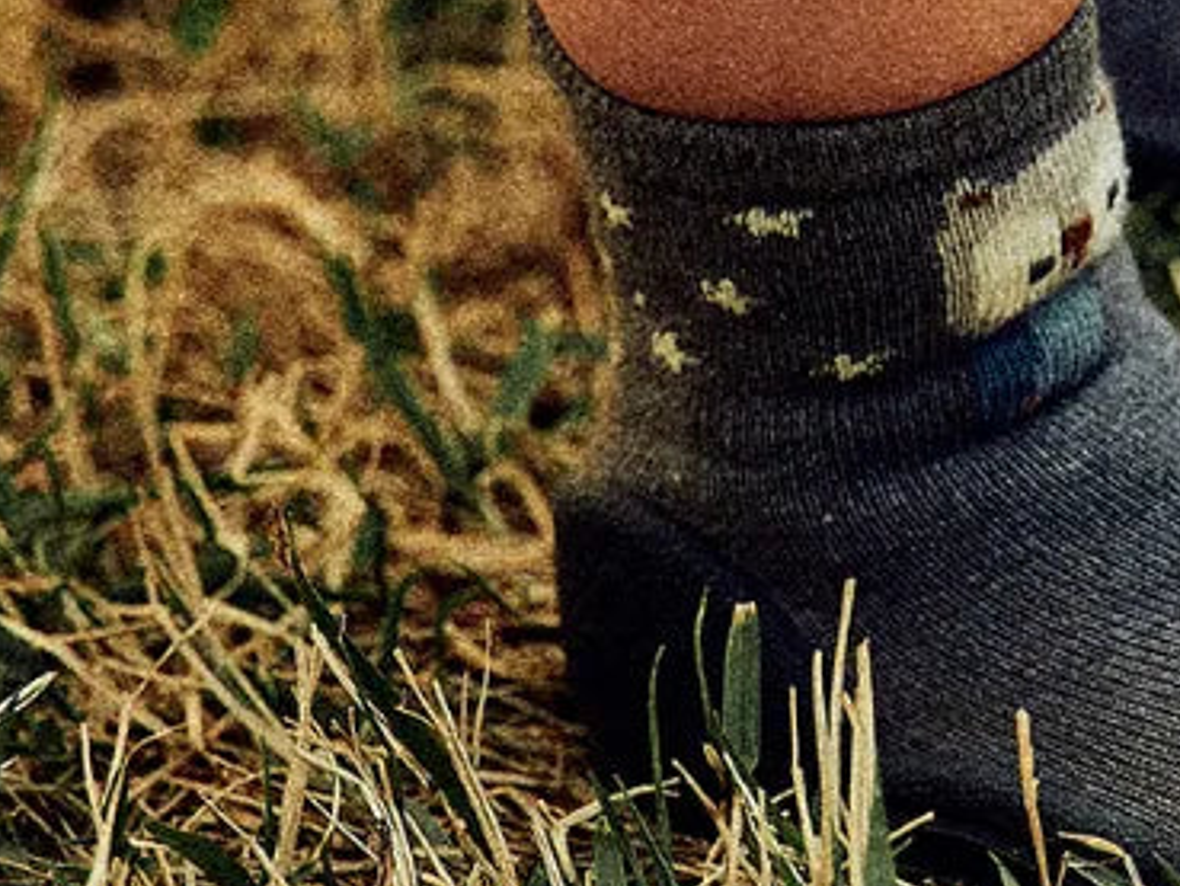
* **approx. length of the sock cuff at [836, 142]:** 6 centimetres.
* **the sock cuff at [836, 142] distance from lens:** 61 centimetres.
